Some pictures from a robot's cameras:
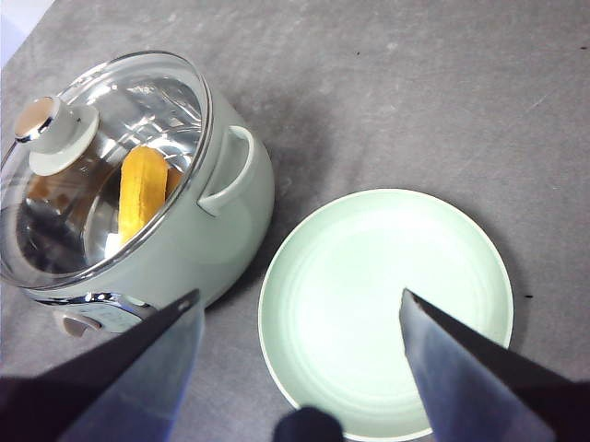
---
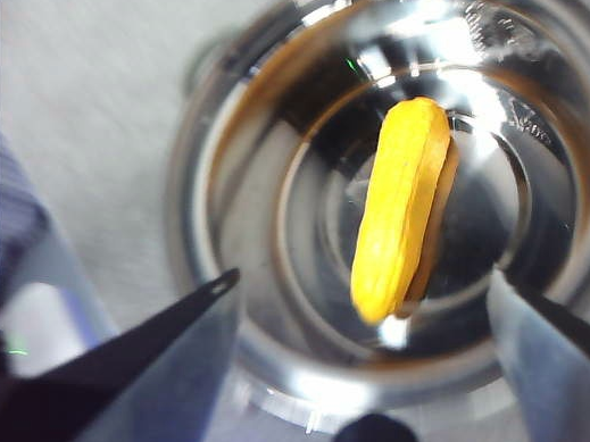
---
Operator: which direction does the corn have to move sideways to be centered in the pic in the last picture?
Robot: left
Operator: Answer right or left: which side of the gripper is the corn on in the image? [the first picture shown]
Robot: left
